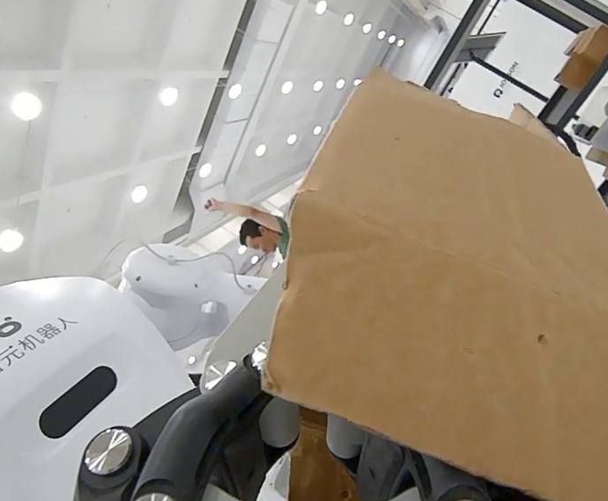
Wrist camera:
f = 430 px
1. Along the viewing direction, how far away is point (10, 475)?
281mm
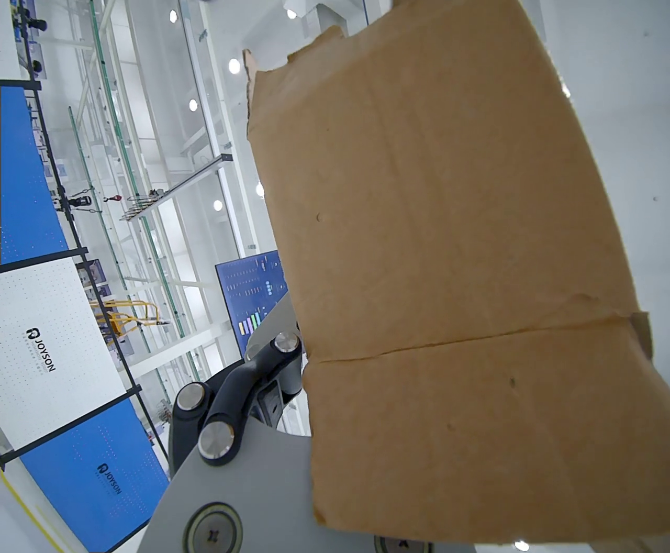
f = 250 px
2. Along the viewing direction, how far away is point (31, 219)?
1918mm
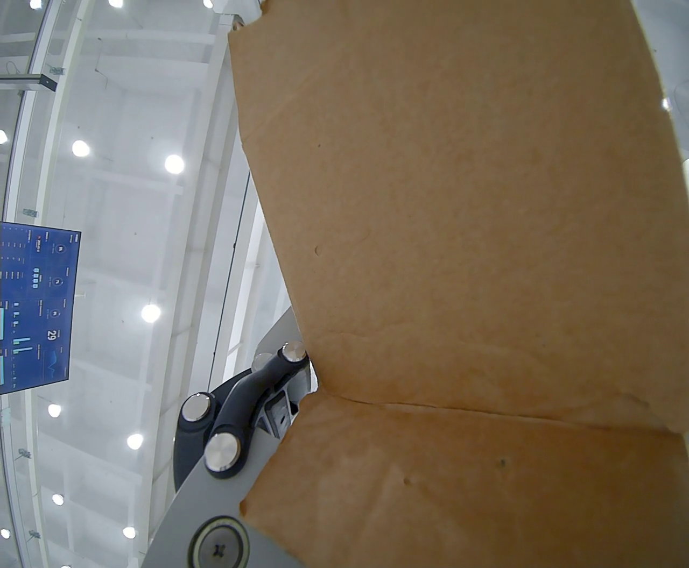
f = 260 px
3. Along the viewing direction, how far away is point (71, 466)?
4968mm
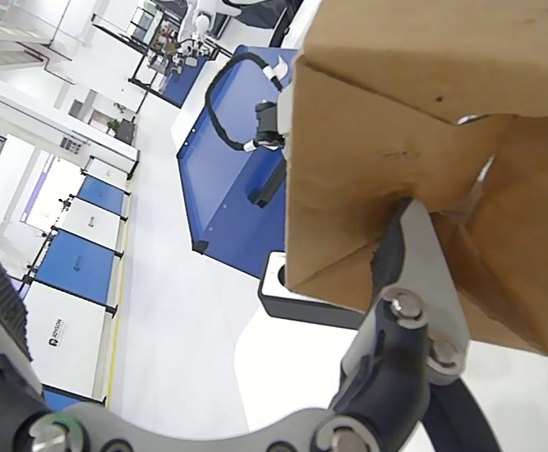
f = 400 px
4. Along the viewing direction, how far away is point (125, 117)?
8278mm
